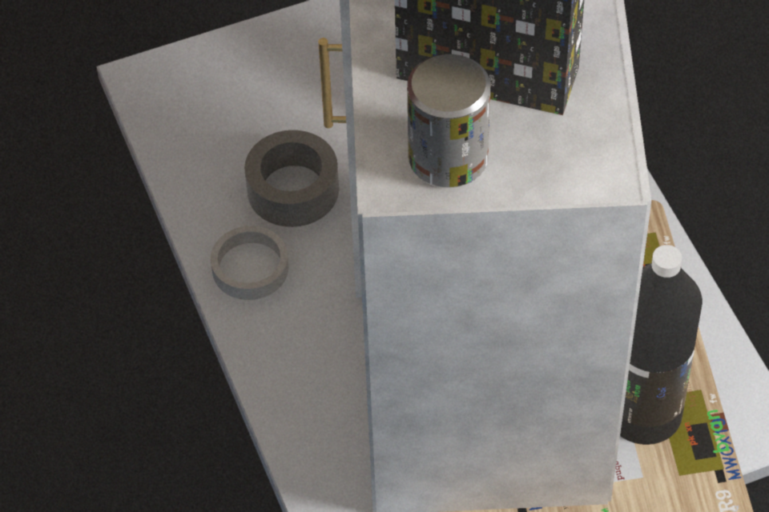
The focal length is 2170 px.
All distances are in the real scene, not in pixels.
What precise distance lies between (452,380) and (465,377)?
1.5cm

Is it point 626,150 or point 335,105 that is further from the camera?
point 335,105

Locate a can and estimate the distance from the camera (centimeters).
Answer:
(448, 120), 191.0 centimeters

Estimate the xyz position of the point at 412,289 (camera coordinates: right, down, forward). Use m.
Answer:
(0.026, 0.032, 2.076)

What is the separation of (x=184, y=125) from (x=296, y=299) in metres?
0.309

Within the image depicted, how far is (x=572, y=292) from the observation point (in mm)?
2092

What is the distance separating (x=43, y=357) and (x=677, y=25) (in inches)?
48.20

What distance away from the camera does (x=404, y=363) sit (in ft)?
7.165

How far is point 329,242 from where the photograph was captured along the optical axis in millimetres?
2659

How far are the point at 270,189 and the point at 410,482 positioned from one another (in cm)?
45.5

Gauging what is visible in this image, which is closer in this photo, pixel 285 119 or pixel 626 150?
pixel 626 150

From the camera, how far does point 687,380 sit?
7.925 ft

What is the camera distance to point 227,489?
3218 millimetres

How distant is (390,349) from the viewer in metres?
2.161

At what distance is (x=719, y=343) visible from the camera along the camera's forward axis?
8.408 feet

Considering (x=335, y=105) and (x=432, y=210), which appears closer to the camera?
(x=432, y=210)

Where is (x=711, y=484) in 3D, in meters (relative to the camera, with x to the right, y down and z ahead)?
(0.370, 0.258, 2.453)

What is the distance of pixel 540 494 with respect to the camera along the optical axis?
2416 millimetres
